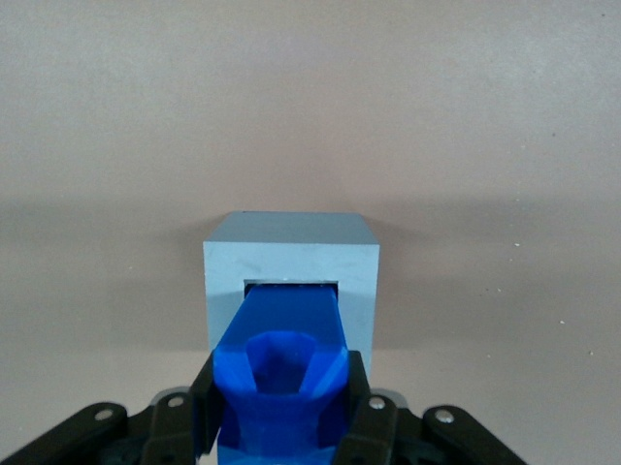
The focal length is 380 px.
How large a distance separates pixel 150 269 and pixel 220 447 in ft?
0.601

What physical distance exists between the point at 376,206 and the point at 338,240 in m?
0.078

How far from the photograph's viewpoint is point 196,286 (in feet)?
0.915

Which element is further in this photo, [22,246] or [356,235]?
[22,246]

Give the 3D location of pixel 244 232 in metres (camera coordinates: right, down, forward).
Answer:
(-0.040, -0.001, 0.213)

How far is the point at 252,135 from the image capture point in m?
0.252

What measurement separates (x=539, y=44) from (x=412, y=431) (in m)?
0.259

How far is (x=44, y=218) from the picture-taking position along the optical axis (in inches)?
10.32

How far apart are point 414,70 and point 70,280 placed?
287mm

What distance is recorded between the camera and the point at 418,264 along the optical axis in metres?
0.280

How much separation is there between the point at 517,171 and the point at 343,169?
0.124 m

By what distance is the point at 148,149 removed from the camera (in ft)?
0.829

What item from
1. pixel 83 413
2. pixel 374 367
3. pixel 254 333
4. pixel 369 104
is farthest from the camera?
pixel 374 367

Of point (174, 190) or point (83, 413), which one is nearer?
point (83, 413)

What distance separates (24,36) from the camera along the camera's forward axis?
9.17 inches

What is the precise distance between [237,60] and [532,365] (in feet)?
1.067

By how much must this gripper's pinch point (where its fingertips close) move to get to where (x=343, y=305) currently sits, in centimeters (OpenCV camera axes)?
(2.5, -1.4, 4.6)

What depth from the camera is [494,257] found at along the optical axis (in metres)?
0.280

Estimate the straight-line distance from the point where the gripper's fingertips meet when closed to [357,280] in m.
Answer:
0.060

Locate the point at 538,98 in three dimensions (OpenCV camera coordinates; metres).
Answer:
(0.152, -0.092, 0.252)

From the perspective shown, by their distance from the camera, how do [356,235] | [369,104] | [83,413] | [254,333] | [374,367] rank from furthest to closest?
[374,367] → [369,104] → [356,235] → [254,333] → [83,413]

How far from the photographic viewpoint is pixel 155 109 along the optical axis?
0.246 metres

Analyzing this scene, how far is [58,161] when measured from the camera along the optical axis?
0.253m

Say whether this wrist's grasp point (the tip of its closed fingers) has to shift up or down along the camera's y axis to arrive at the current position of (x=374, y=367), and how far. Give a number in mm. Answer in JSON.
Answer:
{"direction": "down", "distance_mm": 56}

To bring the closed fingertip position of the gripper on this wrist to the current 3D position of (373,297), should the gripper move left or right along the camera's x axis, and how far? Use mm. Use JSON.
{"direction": "right", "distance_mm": 41}

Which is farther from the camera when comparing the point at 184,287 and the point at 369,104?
the point at 184,287

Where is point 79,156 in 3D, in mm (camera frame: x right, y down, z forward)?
(-161, -52, 252)
